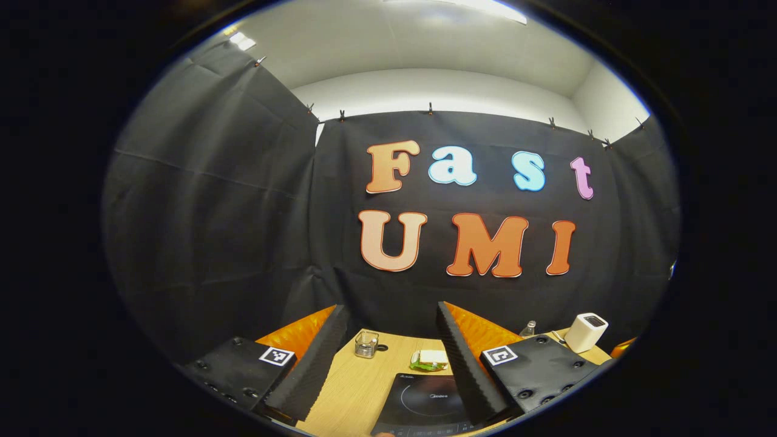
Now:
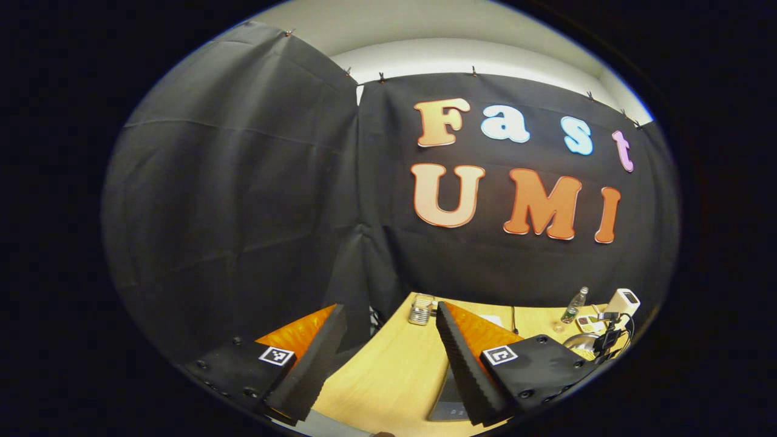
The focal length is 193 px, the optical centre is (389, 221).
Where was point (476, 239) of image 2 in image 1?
[421, 281]
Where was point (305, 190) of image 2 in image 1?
[257, 232]
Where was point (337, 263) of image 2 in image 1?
[288, 300]
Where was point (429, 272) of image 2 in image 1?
[378, 311]
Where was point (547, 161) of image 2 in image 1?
[493, 202]
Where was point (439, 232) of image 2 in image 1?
[385, 276]
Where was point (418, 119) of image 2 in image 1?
[369, 163]
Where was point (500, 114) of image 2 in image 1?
[449, 156]
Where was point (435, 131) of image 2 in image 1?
[383, 177]
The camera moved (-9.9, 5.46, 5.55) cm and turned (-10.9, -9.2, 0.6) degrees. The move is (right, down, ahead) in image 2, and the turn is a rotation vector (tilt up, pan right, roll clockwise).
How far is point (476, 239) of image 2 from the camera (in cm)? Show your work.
Match in image 1: (421, 281)
Lens distortion: too large to triangulate
Estimated depth ~ 74.6 cm
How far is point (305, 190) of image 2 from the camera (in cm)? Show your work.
Match in image 1: (257, 232)
Lens distortion: too large to triangulate
Estimated depth ~ 62.6 cm
